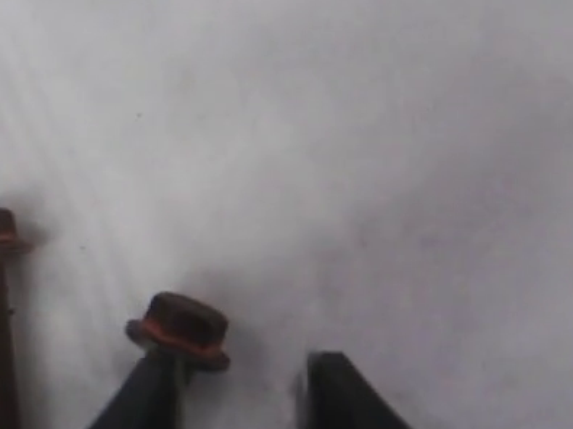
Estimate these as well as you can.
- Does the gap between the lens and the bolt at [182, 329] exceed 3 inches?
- Yes.
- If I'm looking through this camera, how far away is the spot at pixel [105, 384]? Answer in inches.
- 5.7 inches.
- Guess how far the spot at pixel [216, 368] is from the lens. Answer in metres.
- 0.140 metres.
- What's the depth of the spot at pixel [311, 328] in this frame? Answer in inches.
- 5.7 inches.
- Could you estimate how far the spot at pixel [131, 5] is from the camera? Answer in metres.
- 0.154 metres.
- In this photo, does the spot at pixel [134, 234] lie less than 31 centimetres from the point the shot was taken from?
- Yes.
